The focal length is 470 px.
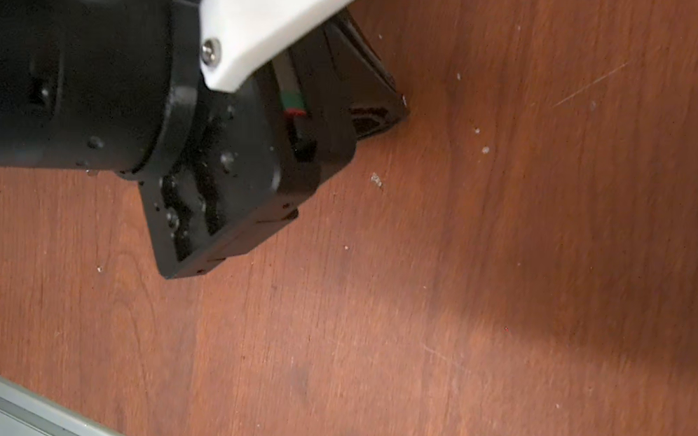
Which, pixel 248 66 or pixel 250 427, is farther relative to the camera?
pixel 250 427

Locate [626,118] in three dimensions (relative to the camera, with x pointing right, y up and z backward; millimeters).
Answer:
(100, 33, -178)

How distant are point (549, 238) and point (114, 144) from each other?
0.155m

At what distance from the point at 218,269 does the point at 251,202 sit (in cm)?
13.9

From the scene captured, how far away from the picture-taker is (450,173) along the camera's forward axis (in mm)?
199

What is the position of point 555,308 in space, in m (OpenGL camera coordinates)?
(0.080, -0.034, -0.185)

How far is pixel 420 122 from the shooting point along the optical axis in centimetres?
20.3

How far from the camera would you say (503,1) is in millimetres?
193

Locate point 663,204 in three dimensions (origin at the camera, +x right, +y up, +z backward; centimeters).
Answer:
(11.2, 0.4, -17.4)

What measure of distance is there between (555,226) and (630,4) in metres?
0.077

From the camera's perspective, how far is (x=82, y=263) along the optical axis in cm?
26.8

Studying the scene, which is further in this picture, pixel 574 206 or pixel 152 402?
pixel 152 402

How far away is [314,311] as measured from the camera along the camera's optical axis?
0.720 feet

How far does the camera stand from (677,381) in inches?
6.76

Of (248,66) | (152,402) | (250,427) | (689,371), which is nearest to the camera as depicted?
(248,66)

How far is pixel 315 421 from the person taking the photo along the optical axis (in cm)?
21.9

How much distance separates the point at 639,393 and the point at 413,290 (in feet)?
0.299

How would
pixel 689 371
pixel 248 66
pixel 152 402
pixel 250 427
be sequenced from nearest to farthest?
pixel 248 66 < pixel 689 371 < pixel 250 427 < pixel 152 402

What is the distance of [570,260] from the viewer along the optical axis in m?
0.184

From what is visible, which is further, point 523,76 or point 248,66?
point 523,76

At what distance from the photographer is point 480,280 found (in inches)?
7.66

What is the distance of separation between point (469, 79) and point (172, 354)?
195 millimetres

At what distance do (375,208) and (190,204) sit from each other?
0.099 metres
